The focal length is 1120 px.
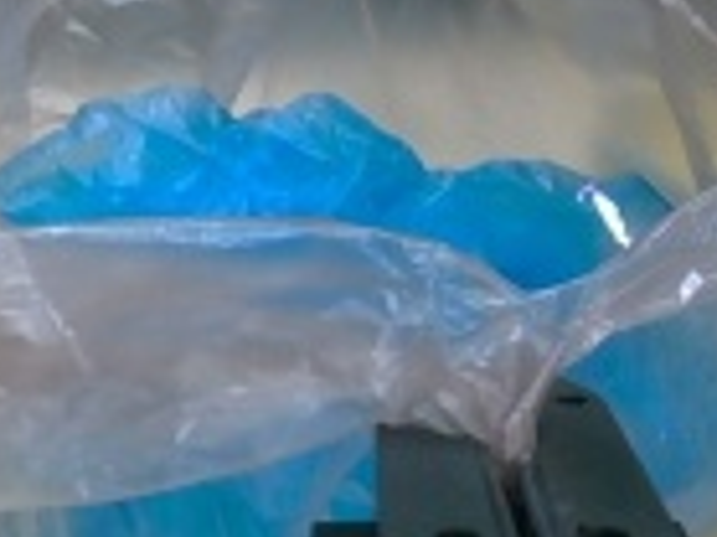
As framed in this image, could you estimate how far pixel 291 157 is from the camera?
0.692 ft

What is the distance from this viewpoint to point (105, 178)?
20.9 centimetres

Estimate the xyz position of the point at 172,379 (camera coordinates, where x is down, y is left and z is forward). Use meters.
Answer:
(0.012, 0.019, 0.116)

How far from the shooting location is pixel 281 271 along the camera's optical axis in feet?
0.39

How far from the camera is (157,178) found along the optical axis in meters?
0.21

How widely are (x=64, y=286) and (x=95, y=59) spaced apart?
129 mm

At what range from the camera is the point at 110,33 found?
0.24 metres

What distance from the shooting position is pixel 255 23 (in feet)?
0.80

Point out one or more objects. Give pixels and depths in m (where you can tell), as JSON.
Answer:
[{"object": "bag", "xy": [152, 95]}, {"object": "film", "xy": [513, 441]}, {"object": "blue material", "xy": [255, 172], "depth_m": 0.209}]

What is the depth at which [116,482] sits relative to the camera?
0.12 metres

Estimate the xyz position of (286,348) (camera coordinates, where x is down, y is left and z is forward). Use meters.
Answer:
(0.008, 0.007, 0.116)

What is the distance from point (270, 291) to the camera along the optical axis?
11.8 centimetres
